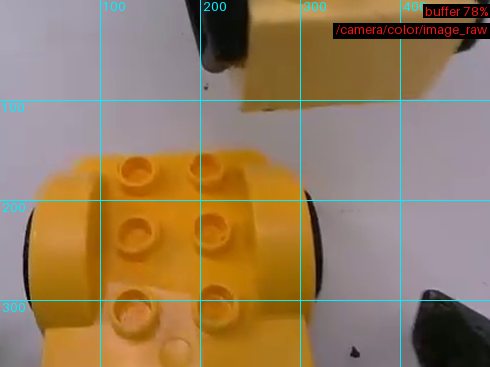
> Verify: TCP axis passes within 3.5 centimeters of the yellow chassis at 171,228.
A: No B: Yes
B
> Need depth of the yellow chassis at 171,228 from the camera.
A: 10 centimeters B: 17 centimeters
A
